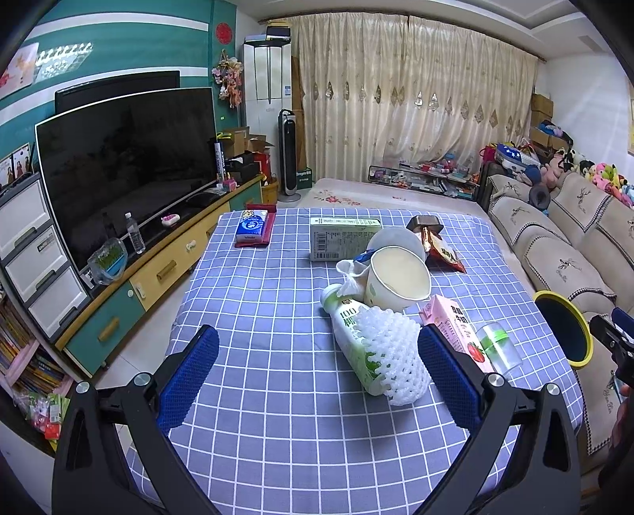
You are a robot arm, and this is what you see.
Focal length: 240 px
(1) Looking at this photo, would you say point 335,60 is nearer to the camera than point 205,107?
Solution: no
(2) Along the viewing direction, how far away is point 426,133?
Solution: I'd estimate 237cm.
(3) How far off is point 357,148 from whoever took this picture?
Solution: The camera is 268cm from point 357,148.
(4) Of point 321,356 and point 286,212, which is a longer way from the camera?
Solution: Point 286,212, it's more distant.
